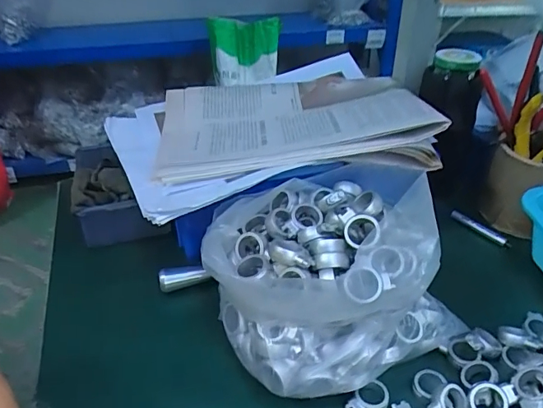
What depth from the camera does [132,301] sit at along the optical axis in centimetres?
45.7

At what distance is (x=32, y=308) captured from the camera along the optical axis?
59.32 inches

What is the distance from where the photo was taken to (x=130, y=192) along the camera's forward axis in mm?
487

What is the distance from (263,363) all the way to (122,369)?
0.136 m

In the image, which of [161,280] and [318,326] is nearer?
[318,326]

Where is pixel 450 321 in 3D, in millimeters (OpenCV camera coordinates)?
(150, 99, 387)

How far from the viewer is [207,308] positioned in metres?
0.425

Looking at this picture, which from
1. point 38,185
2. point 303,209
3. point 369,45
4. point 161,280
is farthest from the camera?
point 38,185

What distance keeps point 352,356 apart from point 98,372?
21.3 centimetres

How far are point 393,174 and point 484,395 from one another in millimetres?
181

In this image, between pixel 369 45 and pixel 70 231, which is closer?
pixel 70 231

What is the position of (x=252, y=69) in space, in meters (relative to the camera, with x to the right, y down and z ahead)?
(-0.064, -0.462, 1.581)

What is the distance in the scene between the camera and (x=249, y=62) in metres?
1.495

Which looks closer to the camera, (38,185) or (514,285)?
(514,285)

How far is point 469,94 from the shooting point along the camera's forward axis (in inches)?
19.09

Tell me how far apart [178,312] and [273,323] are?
0.474 feet

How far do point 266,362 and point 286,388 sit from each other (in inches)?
0.86

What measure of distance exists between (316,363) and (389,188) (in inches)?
6.44

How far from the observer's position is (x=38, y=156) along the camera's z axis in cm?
230.5

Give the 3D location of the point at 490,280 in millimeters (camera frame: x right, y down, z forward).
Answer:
(228, 79, 479)

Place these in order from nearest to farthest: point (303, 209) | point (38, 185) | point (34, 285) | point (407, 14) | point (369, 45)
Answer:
point (303, 209) → point (407, 14) → point (34, 285) → point (369, 45) → point (38, 185)

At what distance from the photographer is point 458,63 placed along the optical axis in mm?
483

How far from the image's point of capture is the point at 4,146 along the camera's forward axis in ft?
7.792
